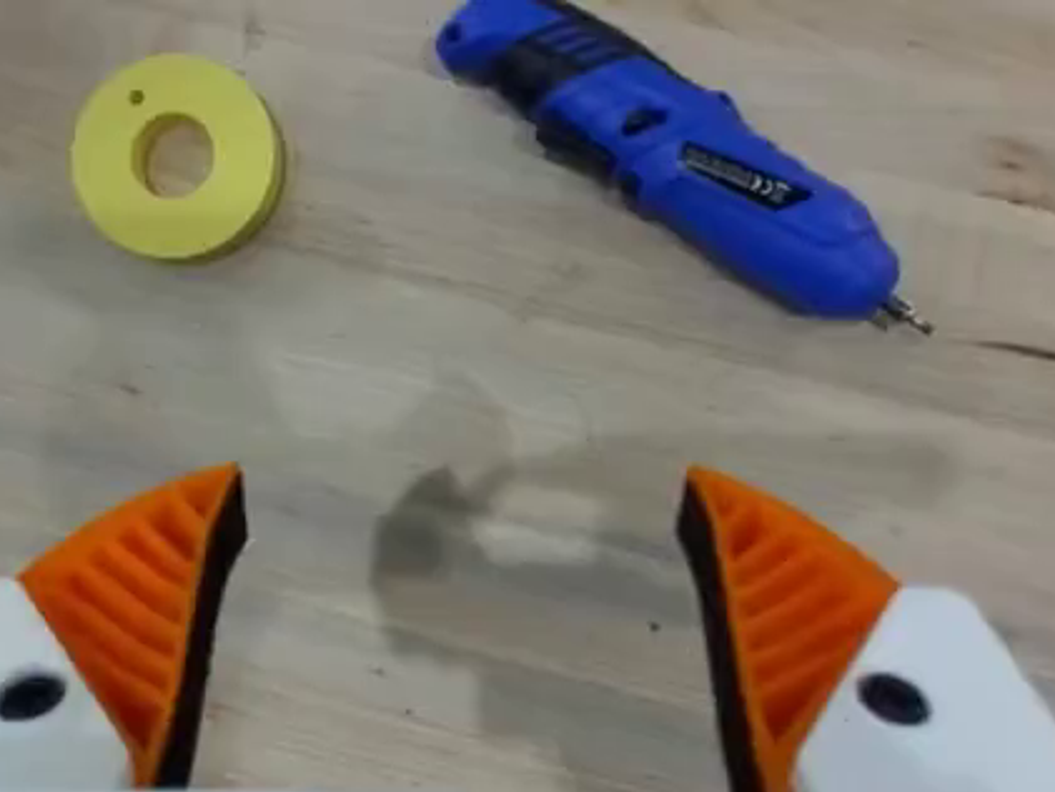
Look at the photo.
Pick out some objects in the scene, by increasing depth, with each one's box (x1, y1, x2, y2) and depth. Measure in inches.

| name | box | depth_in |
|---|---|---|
| blue electric screwdriver | [436, 0, 932, 333] | 14.3 |
| yellow ring | [73, 55, 283, 261] | 15.7 |

